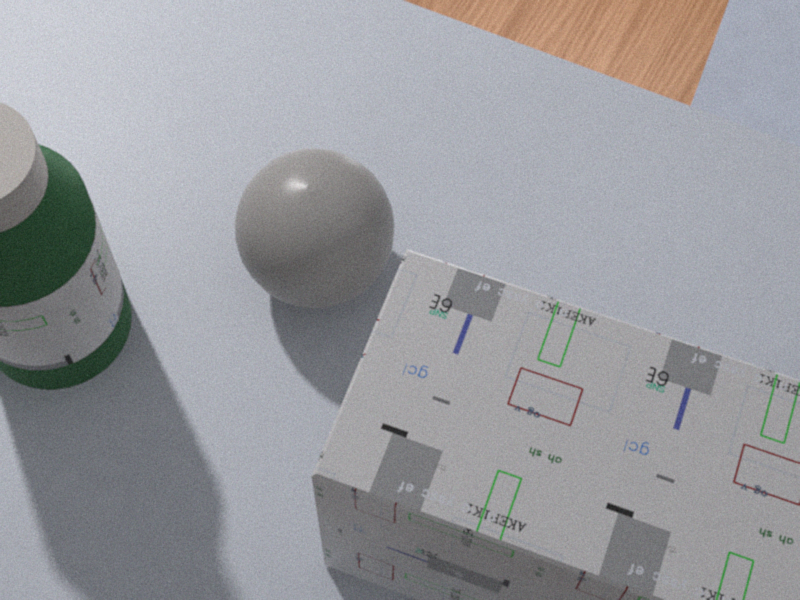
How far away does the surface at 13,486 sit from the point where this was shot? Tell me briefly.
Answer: Depth: 377 millimeters.
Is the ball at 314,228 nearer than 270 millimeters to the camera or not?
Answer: no
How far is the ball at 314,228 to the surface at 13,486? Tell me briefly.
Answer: Best guess: 112 millimeters.
